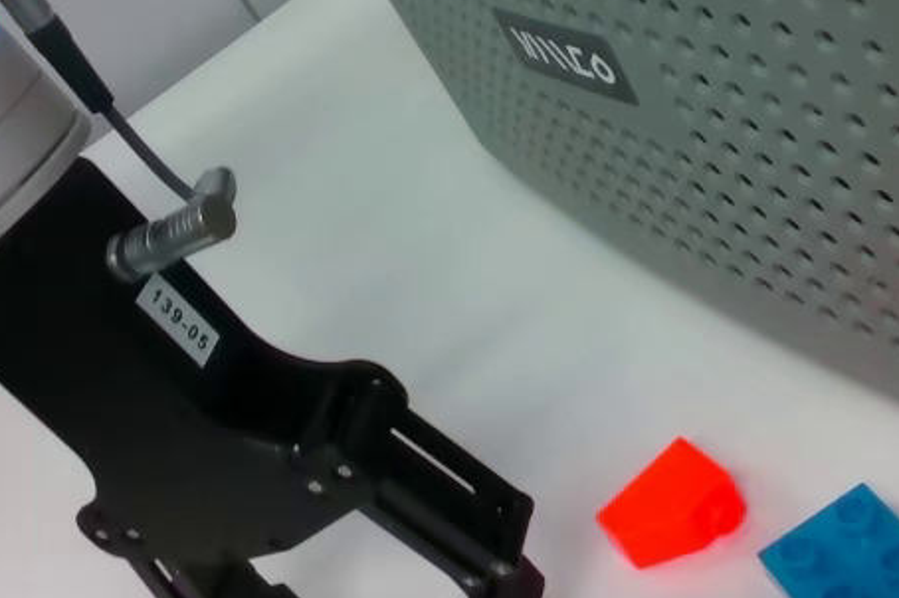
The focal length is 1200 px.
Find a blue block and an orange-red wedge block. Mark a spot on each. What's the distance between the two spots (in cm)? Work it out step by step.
Blue block: at (852, 569), depth ~ 27.0 cm
Orange-red wedge block: at (672, 501), depth ~ 29.7 cm
Offset in the image plane ~ 3.5 cm
Depth offset = 29.7 - 27.0 = 2.7 cm
Straight-line distance = sqrt(offset in the image plane**2 + depth offset**2) = sqrt(3.5**2 + 2.7**2) = 4.4 cm
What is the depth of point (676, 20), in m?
0.249
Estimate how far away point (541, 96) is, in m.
0.340
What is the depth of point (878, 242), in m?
0.250
